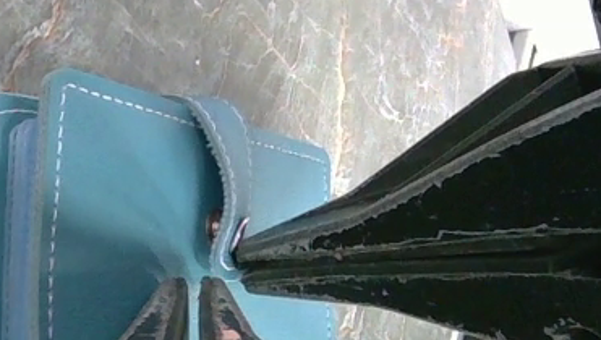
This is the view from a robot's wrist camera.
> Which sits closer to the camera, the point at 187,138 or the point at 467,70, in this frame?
Checking the point at 187,138 against the point at 467,70, the one with less depth is the point at 187,138.
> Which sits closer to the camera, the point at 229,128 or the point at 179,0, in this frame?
Checking the point at 229,128 against the point at 179,0, the one with less depth is the point at 229,128.
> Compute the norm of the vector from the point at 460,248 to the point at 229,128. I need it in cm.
A string stretched from the point at 460,248 to the point at 229,128 would measure 5.9 centimeters.
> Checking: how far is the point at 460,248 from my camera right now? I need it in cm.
The picture puts the point at 460,248 at a depth of 12.2 centimeters.
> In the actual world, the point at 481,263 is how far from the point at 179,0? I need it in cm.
As the crow flies, the point at 481,263 to the point at 179,0 is 10.4 centimeters.
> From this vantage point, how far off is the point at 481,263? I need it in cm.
Along the camera's viewing axis, the point at 481,263 is 12.0 centimeters out.
